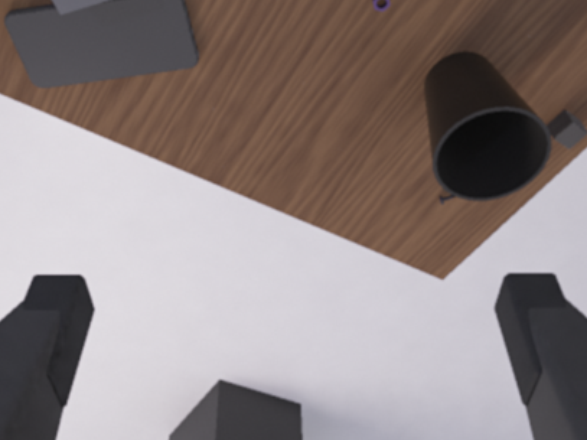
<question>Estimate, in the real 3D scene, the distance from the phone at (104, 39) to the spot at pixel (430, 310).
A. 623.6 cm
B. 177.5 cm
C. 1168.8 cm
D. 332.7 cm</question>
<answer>B</answer>
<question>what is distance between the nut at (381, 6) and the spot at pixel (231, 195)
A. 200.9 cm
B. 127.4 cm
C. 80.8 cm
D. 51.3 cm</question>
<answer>B</answer>
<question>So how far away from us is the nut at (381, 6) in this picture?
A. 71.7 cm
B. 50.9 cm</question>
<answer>B</answer>
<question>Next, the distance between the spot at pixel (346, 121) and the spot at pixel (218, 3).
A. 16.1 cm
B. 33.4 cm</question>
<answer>A</answer>
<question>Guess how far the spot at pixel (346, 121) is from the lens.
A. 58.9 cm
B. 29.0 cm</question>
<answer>A</answer>
